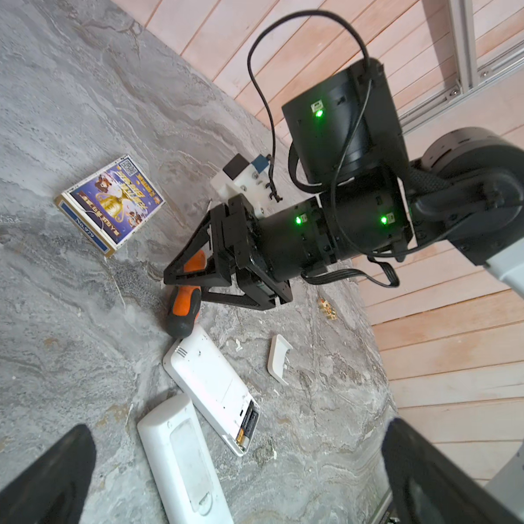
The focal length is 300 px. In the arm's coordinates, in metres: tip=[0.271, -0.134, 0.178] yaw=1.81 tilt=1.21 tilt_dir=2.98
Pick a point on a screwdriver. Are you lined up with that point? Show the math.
Screwdriver: pixel (185, 307)
Where the gripper would land if it went straight down: (51, 460)
Offset right in the picture ≈ 0.074 m
Offset up in the picture ≈ 0.119 m
Picture right, in the arm's axes = (cos(yaw), sin(yaw)) = (cos(1.81), sin(1.81)) = (-0.237, 0.972)
Picture up, in the arm's axes = (-sin(yaw), cos(yaw)) = (-0.972, -0.237)
Move = offset right * picture right + offset up * picture up = 0.074 * (-0.237, 0.972) + 0.119 * (-0.972, -0.237) = (-0.133, 0.044) m
Target = tip + move = (0.271, -0.134) + (-0.133, 0.044) = (0.138, -0.090) m
Length of the move = sqrt((-0.133)^2 + 0.044^2) = 0.140 m
Lined up (within 0.02 m)? 0.140 >= 0.02, so no
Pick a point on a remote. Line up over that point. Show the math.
Remote: pixel (208, 385)
Where the gripper would land if it went straight down: (51, 460)
Offset right in the picture ≈ 0.114 m
Offset up in the picture ≈ 0.060 m
Picture right, in the arm's axes = (cos(yaw), sin(yaw)) = (cos(1.81), sin(1.81)) = (-0.237, 0.972)
Picture up, in the arm's axes = (-sin(yaw), cos(yaw)) = (-0.972, -0.237)
Move = offset right * picture right + offset up * picture up = 0.114 * (-0.237, 0.972) + 0.060 * (-0.972, -0.237) = (-0.085, 0.097) m
Target = tip + move = (0.271, -0.134) + (-0.085, 0.097) = (0.186, -0.037) m
Length of the move = sqrt((-0.085)^2 + 0.097^2) = 0.129 m
Lined up to begin with (within 0.02 m)? 0.129 >= 0.02, so no
